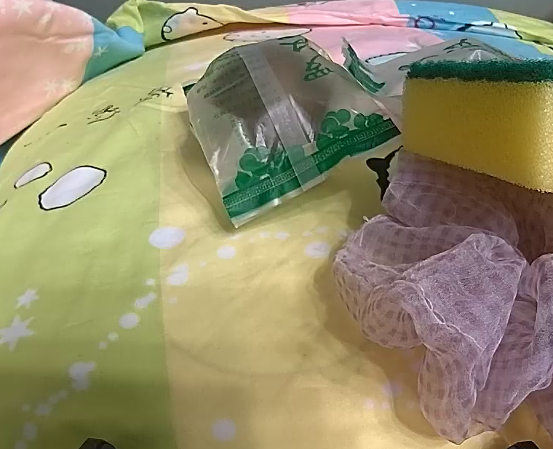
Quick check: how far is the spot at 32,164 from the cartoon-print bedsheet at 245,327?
Roughly 7.2 inches
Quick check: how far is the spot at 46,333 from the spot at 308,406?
Roughly 3.6 inches
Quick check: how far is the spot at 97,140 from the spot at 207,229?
Roughly 4.5 inches
